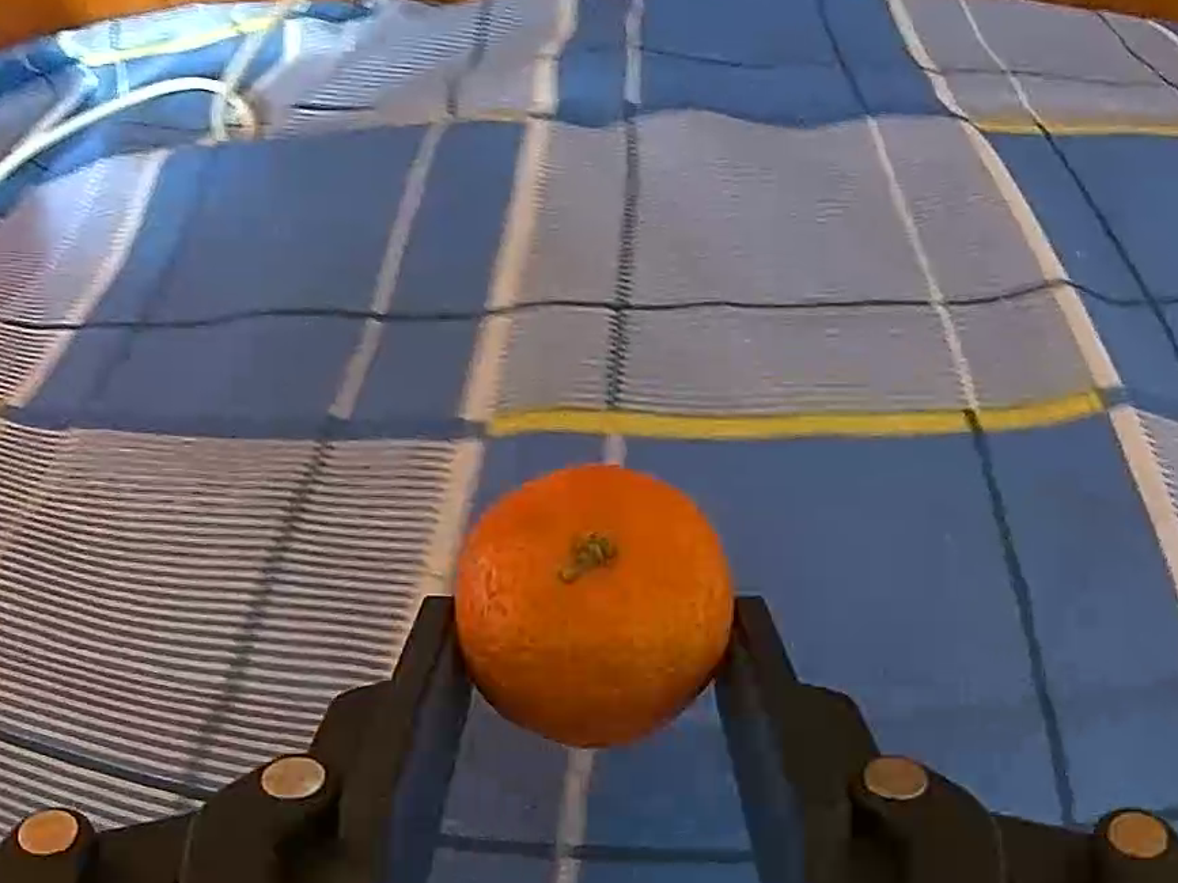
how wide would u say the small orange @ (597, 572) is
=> 3.6 cm
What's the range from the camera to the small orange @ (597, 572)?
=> 10.1 cm
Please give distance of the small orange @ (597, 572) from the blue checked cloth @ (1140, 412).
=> 17.2 cm
